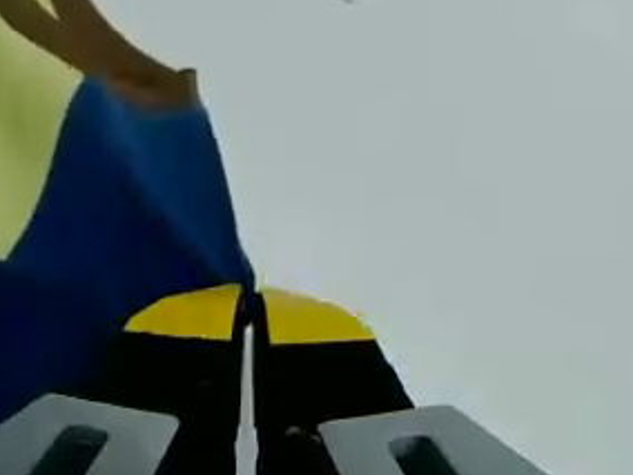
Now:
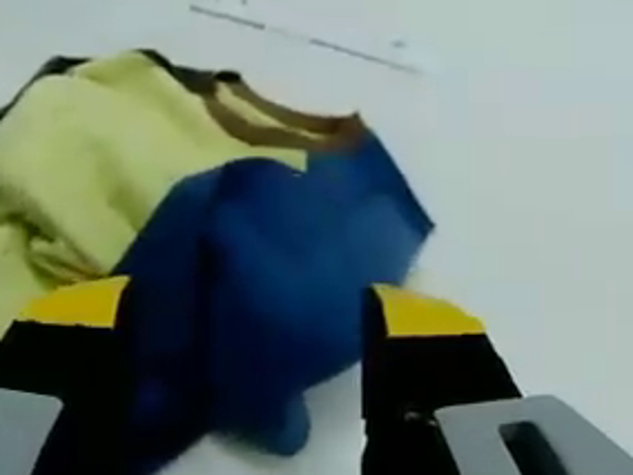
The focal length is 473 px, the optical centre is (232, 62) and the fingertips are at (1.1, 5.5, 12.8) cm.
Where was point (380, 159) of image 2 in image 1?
[197, 145]
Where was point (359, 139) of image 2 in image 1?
[179, 109]
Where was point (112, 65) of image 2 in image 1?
out of view
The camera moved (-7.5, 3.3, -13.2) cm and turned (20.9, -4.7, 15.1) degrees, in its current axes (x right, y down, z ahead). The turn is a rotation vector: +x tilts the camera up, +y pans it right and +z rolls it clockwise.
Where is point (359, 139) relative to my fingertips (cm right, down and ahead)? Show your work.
Match in image 1: (179, 109)
Lens distortion: small
Corrected for the turn = (179, 109) rotated by (-20.9, 4.7, -15.1) degrees = (254, 305)
Disparity in y = 305 − 139 = 166 px
Pixels from centre = 305 − 62 = 243 px
Depth = (focal length × move down − pixels from centre × move ahead) ÷ disparity = (473 × 3.3 − 243 × (-13.2)) ÷ 166 = (1560.9 − (-3207.6)) ÷ 166 = 4768.5 ÷ 166 = 28.7 cm
Right of the camera ≈ 8.0 cm
Down from the camera ≈ 4.8 cm
Offset = (right, down, depth) − fingertips = (8.0, 4.8, 28.7) − (1.1, 5.5, 12.8) = (6.9, -0.7, 15.9) cm
If I closed now, would that point be between the fingertips? no
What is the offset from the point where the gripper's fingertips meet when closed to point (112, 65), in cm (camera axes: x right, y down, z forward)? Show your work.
Match in image 1: out of view, so can't triangulate
Depth ≈ 33.7 cm
Right of the camera ≈ -8.8 cm
Down from the camera ≈ 0.2 cm
Offset = (right, down, depth) − fingertips = (-8.8, 0.2, 33.7) − (1.1, 5.5, 12.8) = (-9.9, -5.3, 20.9) cm
If I closed now, would that point be between the fingertips? no
